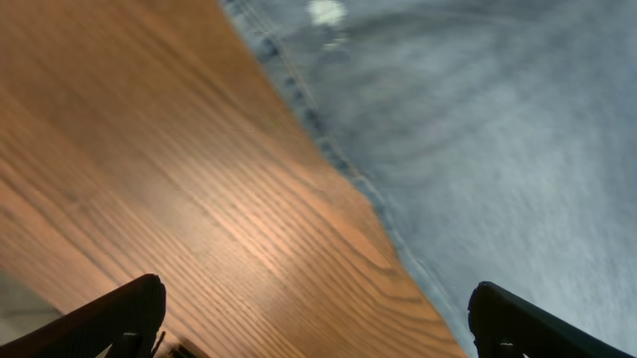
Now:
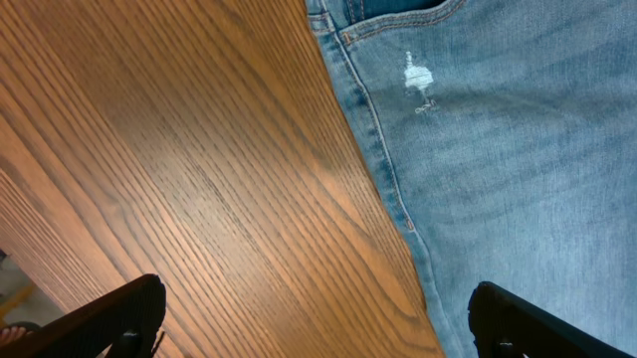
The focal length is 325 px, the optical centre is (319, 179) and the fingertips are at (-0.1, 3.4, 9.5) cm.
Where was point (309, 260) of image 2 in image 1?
[269, 226]
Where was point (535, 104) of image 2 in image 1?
[460, 15]
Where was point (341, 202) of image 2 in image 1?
[285, 162]
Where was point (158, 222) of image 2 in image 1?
[119, 212]
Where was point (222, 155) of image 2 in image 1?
[159, 137]
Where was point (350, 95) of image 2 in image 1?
[262, 47]
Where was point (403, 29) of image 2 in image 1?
out of view
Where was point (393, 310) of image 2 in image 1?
[367, 265]
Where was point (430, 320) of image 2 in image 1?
[405, 269]
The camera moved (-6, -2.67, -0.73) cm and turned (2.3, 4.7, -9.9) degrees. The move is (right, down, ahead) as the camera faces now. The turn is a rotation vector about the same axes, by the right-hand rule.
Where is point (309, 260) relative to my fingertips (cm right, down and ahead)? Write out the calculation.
Same point in image 1: (269, 226)
Lens distortion: small
With the camera's turn undone = (269, 226) rotated by (-2.3, -4.7, 9.9) degrees = (232, 228)
Disparity in x = 232 - 309 = -77 px
Pixels from centre = 232 - 319 = -87 px
Depth = (focal length * move right - pixels from centre * move ahead) / disparity = (325 * (-6) - (-87) * (-0.73)) / (-77) = (-1950 - 63.51) / (-77) = -2013.51 / (-77) = 26.1 cm
Right of the camera = (x - centre x) * depth / focal length = (309 - 319) * 26.1 / 325 = -0.8 cm
Down from the camera = (y - centre y) * depth / focal length = (260 - 179) * 26.1 / 325 = 6.5 cm
From the fingertips = (right, down, depth) - fingertips = (-0.8, 6.5, 26.1) - (-0.1, 3.4, 9.5) = (-0.7, 3.1, 16.6) cm
Would closing now pinch that exact spot? no
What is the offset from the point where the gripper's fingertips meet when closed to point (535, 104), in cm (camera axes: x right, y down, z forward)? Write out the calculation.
Same point in image 1: (460, 15)
Lens distortion: small
With the camera's turn undone = (460, 15) rotated by (-2.3, -4.7, 9.9) degrees = (451, 59)
Disparity in x = 451 - 535 = -84 px
Pixels from centre = 451 - 319 = 132 px
Depth = (focal length * move right - pixels from centre * move ahead) / disparity = (325 * (-6) - 132 * (-0.73)) / (-84) = (-1950 - (-96.36)) / (-84) = -1853.64 / (-84) = 22.1 cm
Right of the camera: about 15.0 cm
Down from the camera: about -5.1 cm
From the fingertips = (right, down, depth) - fingertips = (15.0, -5.1, 22.1) - (-0.1, 3.4, 9.5) = (15.1, -8.5, 12.6) cm
Would closing now pinch that exact spot? no
